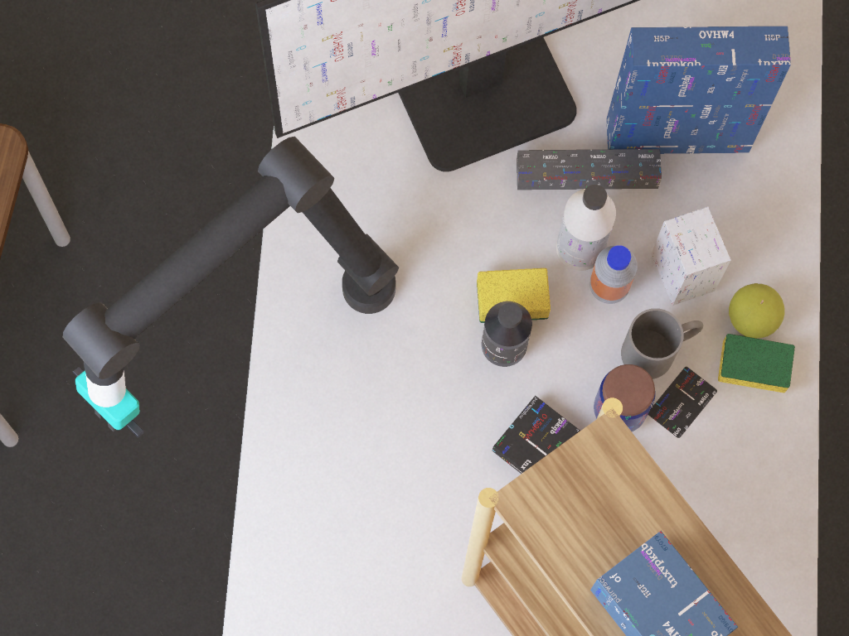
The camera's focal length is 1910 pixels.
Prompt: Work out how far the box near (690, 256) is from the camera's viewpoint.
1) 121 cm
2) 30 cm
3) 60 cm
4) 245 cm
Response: 4) 245 cm

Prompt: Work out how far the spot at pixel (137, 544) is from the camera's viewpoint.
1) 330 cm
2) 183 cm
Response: 1) 330 cm

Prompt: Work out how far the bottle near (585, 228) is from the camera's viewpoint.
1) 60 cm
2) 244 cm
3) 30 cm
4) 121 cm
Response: 2) 244 cm

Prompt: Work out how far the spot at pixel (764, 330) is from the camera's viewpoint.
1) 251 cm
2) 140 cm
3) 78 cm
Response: 1) 251 cm

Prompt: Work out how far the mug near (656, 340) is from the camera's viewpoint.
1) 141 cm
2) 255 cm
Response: 2) 255 cm

